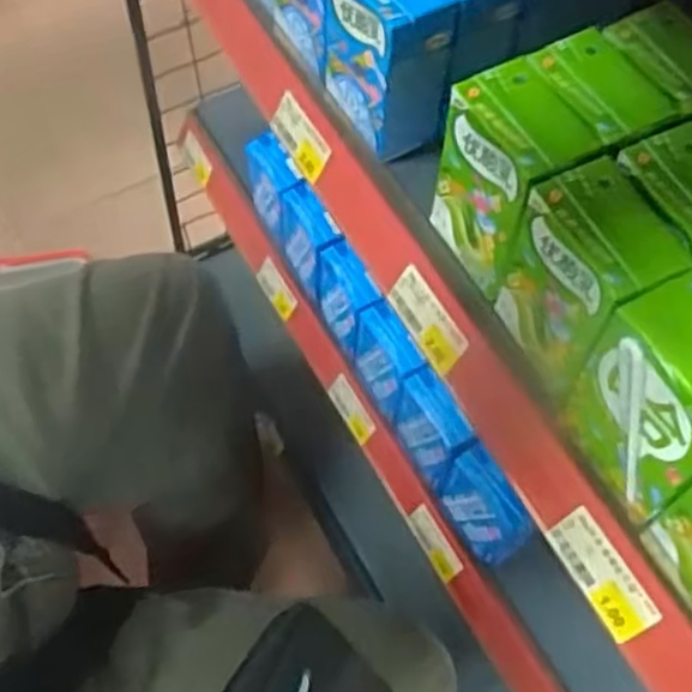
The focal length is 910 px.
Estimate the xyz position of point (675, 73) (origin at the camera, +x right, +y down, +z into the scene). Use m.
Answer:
(0.153, -0.127, 0.430)

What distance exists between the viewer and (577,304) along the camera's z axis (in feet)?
1.341

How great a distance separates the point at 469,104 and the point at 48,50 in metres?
1.356

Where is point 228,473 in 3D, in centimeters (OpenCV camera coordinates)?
(-10.9, 11.6, 83.4)

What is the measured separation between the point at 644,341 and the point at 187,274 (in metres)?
0.495

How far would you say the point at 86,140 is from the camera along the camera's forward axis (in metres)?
1.478

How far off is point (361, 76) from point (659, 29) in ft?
0.499

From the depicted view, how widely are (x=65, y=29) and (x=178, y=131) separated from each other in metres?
0.793

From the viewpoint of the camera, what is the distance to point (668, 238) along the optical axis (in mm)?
389

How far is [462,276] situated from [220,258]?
0.701 metres

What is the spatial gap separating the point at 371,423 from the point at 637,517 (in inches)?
14.76

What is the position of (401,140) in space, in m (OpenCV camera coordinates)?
(0.031, -0.120, 0.530)

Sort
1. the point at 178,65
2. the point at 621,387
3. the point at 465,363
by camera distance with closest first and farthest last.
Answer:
the point at 621,387 < the point at 465,363 < the point at 178,65

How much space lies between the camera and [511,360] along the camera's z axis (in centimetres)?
48.0

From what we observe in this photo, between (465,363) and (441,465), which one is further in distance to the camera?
(441,465)

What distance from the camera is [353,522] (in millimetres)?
1014

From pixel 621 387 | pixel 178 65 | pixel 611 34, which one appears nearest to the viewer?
pixel 621 387

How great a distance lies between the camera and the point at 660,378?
37.6cm

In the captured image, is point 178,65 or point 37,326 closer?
point 37,326

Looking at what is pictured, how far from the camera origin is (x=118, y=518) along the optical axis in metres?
1.057

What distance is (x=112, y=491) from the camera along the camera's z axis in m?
0.820

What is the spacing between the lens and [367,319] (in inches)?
27.78

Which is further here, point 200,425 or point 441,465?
point 200,425
